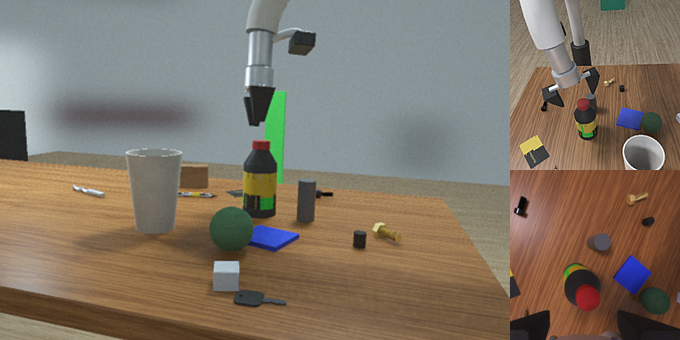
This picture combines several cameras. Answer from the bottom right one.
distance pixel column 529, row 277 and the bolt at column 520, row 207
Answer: roughly 0.141 m
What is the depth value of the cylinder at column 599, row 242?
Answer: The cylinder at column 599, row 242 sits about 0.213 m away.
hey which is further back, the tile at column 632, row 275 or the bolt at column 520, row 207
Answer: The tile is further away.
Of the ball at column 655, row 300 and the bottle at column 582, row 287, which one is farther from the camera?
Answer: That's the ball.
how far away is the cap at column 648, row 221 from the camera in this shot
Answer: Its depth is about 0.288 m.
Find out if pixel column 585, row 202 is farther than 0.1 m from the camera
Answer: yes
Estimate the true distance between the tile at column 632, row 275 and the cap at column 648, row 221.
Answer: Close to 0.122 m.
